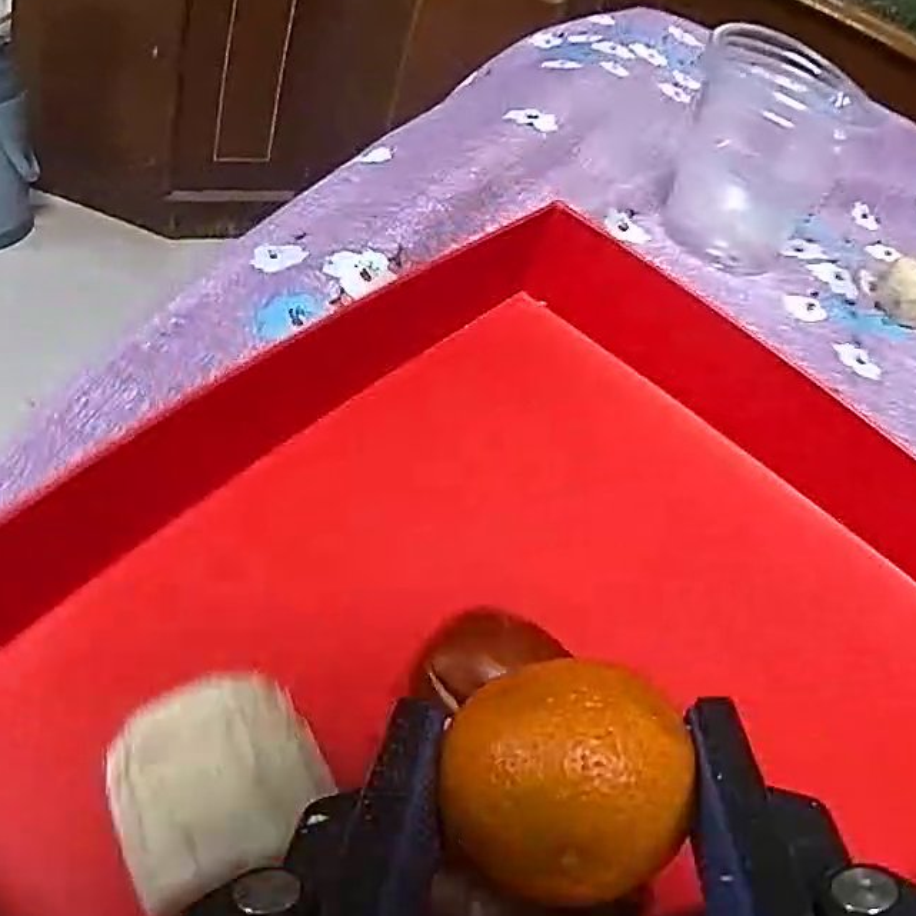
how far away is the red tray at column 540, row 429 from the orange at column 565, row 765 Answer: approximately 14.2 cm
Please work out how wide the orange at column 565, row 765 is. Answer: approximately 3.1 cm
In this picture, how far from the camera is the orange at column 565, row 765? Answer: approximately 10.0 cm
